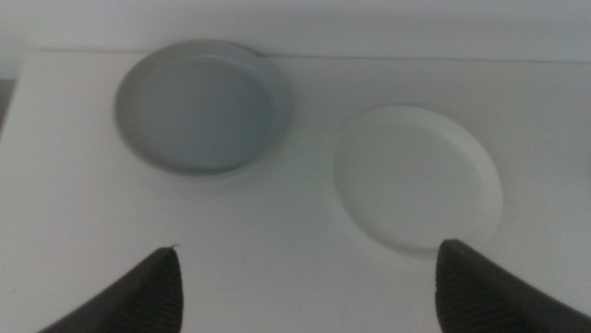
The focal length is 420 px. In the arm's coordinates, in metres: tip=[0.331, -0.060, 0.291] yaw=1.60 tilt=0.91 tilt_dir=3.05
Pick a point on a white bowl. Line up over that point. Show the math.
White bowl: at (417, 178)
Going straight down, the gripper lands: below the picture
Error right in the picture ≈ 0.170 m
Error up in the picture ≈ 0.183 m
Picture right, in the arm's axes = (cos(yaw), sin(yaw)) = (cos(1.60), sin(1.60)) = (-0.029, 1.000)
Picture up, in the arm's axes = (-sin(yaw), cos(yaw)) = (-1.000, -0.029)
Move = error right × picture right + error up × picture up = 0.170 × (-0.029, 1.000) + 0.183 × (-1.000, -0.029) = (-0.188, 0.165) m
Goal = tip + move = (0.331, -0.060) + (-0.188, 0.165) = (0.143, 0.105) m
Length of the move = √((-0.188)² + 0.165²) = 0.250 m
Lined up already (within 0.02 m)? 0.250 ≥ 0.02, so no
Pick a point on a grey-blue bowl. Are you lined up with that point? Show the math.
Grey-blue bowl: at (197, 105)
Going straight down, the gripper lands: below the picture
Error right in the picture ≈ -0.078 m
Error up in the picture ≈ 0.273 m
Picture right, in the arm's axes = (cos(yaw), sin(yaw)) = (cos(1.60), sin(1.60)) = (-0.029, 1.000)
Picture up, in the arm's axes = (-sin(yaw), cos(yaw)) = (-1.000, -0.029)
Move = error right × picture right + error up × picture up = -0.078 × (-0.029, 1.000) + 0.273 × (-1.000, -0.029) = (-0.271, -0.086) m
Goal = tip + move = (0.331, -0.060) + (-0.271, -0.086) = (0.060, -0.146) m
Length of the move = √((-0.271)² + (-0.086)²) = 0.284 m
Lined up (within 0.02 m)? 0.284 ≥ 0.02, so no
